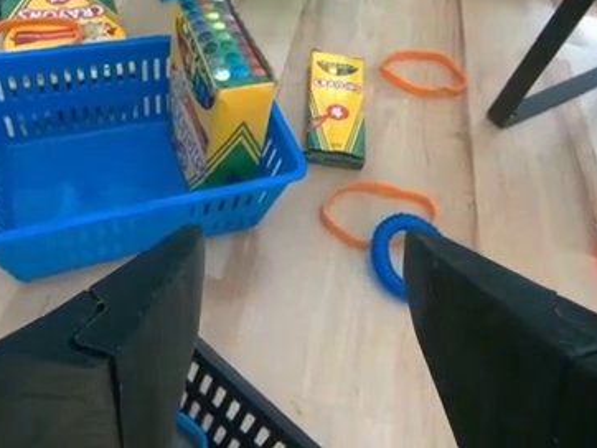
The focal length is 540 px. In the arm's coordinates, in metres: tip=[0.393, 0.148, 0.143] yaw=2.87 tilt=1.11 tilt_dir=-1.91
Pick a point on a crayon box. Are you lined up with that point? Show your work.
Crayon box: at (221, 88)
Spot straight below the gripper: (252, 407)
Gap right in the image ~ -0.022 m
Gap up in the image ~ 0.108 m
Image right, in the arm's axes = (cos(yaw), sin(yaw)) = (cos(2.87), sin(2.87)) = (-0.963, 0.268)
Image up, in the arm's axes = (-sin(yaw), cos(yaw)) = (-0.268, -0.963)
Move = gap right * image right + gap up * image up = -0.022 * (-0.963, 0.268) + 0.108 * (-0.268, -0.963) = (-0.008, -0.110) m
Target = tip + move = (0.393, 0.148) + (-0.008, -0.110) = (0.385, 0.038) m
Length of the move = sqrt((-0.008)**2 + (-0.110)**2) = 0.110 m
Lined up (within 0.02 m)? 0.110 >= 0.02, so no
